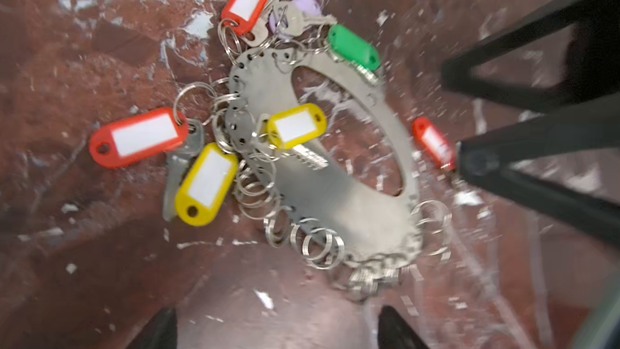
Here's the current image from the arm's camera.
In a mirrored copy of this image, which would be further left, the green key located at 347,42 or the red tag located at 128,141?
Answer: The green key
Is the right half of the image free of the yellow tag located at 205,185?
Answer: Yes
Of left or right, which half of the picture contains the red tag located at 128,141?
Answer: Left
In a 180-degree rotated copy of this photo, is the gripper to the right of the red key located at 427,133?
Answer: Yes
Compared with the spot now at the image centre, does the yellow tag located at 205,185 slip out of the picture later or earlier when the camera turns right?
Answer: Earlier
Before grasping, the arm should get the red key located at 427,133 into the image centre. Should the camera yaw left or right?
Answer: Right
